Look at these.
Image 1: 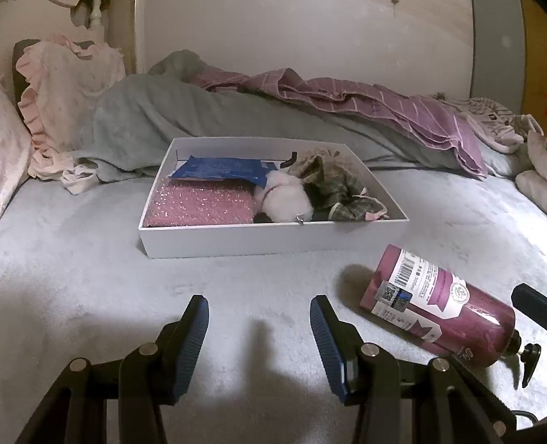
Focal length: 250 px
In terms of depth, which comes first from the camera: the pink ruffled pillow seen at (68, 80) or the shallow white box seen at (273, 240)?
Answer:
That would be the shallow white box.
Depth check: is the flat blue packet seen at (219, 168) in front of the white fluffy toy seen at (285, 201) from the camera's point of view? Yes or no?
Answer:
No
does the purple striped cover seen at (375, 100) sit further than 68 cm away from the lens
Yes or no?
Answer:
No
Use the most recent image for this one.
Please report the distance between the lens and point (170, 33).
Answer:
Around 85.2 cm.
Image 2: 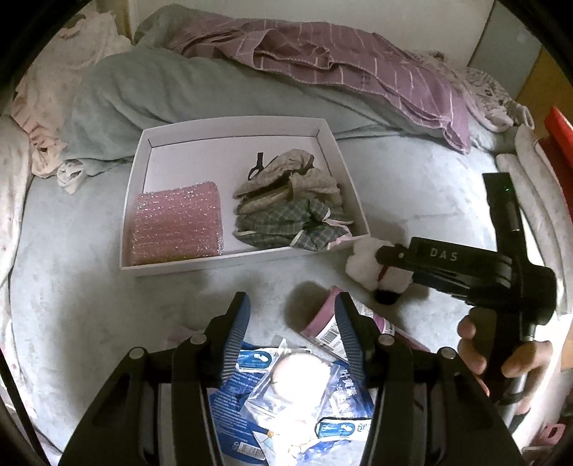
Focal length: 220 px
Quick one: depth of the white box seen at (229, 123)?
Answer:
The depth is 26.4 cm.
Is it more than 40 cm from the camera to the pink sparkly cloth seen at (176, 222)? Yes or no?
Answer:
No
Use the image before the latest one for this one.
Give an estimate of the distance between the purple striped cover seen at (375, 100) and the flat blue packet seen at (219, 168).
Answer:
I'd say 30.5 cm.
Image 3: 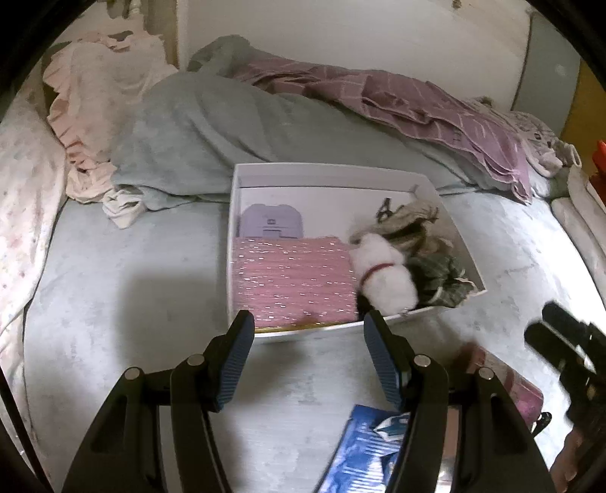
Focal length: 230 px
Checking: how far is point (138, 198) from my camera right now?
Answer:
The camera is 25.3 cm from point (138, 198).
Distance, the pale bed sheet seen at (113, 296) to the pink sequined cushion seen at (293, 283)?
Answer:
~20.9 cm
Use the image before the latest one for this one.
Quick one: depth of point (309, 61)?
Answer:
I'd estimate 24.9 cm.
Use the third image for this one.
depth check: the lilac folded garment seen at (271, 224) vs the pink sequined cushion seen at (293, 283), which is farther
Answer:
The lilac folded garment sits farther back.
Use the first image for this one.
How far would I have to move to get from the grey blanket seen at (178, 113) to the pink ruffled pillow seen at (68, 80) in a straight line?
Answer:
They're about 51.2 cm apart.
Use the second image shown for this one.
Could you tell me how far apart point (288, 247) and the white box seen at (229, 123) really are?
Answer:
~19.6 cm
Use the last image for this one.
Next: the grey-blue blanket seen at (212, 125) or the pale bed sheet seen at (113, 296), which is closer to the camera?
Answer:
The pale bed sheet is nearer the lens.
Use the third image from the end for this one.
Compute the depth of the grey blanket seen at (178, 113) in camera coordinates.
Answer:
Depth: 34.2 cm.
